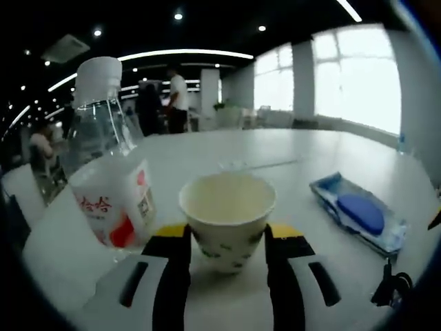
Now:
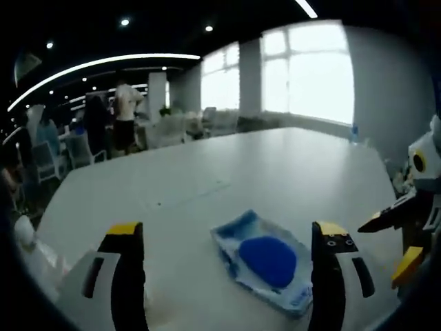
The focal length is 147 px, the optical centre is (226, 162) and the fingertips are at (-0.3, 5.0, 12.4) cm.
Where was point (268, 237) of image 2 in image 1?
[356, 195]
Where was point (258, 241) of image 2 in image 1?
[350, 196]
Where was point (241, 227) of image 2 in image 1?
[332, 184]
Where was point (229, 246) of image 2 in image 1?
[328, 197]
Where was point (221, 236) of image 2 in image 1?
[319, 188]
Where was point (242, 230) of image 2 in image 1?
[334, 187]
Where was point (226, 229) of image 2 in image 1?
[322, 183]
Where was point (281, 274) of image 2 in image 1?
[375, 223]
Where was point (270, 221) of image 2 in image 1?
[354, 184]
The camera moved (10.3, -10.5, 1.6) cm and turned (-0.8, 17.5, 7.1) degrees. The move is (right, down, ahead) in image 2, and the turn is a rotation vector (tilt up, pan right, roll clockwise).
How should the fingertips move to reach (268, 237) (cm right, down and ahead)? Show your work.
Match in image 1: (356, 195)
Lens distortion: too large to triangulate
Depth by eye ≈ 23.2 cm
Right of the camera ≈ 7.6 cm
Down from the camera ≈ 13.6 cm
Offset = (right, down, depth) - fingertips = (7.6, 13.6, 23.2) - (-0.3, 5.0, 12.4) = (7.9, 8.6, 10.8) cm
Between the fingers? no
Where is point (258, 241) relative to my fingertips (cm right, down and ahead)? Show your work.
Match in image 1: (350, 196)
Lens distortion: too large to triangulate
Depth by eye ≈ 22.6 cm
Right of the camera ≈ 5.6 cm
Down from the camera ≈ 14.0 cm
Offset = (right, down, depth) - fingertips = (5.6, 14.0, 22.6) - (-0.3, 5.0, 12.4) = (5.9, 9.0, 10.2) cm
Between the fingers? no
